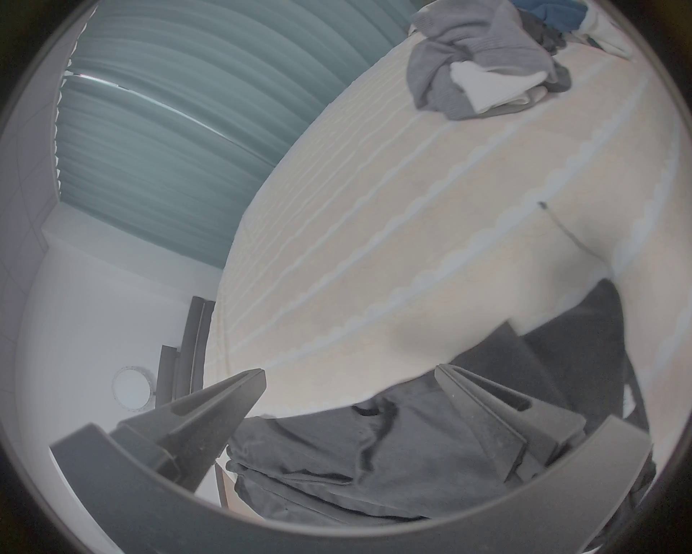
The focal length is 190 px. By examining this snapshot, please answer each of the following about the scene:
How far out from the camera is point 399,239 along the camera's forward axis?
18.7 centimetres

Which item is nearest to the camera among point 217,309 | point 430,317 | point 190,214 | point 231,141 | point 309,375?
point 430,317

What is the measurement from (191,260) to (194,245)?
1.004 ft

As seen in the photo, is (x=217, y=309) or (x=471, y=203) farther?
(x=217, y=309)

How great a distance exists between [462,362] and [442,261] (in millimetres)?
82

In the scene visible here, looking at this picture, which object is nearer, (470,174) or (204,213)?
(470,174)

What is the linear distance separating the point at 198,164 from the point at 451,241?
5.944 feet

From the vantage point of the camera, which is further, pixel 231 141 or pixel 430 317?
pixel 231 141

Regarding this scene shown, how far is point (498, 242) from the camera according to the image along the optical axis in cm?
11.7

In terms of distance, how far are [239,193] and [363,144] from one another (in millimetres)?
1558

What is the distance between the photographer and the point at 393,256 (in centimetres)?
18.6

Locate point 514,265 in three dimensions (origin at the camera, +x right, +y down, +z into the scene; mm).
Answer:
(121, -9, 105)

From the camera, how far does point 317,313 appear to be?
9.58 inches

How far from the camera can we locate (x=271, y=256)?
44.4cm

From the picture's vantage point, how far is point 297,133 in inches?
43.82

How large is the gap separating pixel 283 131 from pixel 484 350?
155.5 centimetres

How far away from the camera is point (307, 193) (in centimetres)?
42.1

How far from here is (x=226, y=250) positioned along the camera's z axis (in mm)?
2010

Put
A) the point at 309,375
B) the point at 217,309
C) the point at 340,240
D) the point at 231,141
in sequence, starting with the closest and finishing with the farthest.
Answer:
the point at 309,375 < the point at 340,240 < the point at 217,309 < the point at 231,141

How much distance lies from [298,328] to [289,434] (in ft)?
0.481

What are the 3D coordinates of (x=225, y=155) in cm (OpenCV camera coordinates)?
(-91.8, -92.9, 112.3)

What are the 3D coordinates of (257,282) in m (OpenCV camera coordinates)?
(-0.225, 0.015, 0.457)

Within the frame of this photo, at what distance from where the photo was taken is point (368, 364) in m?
0.166
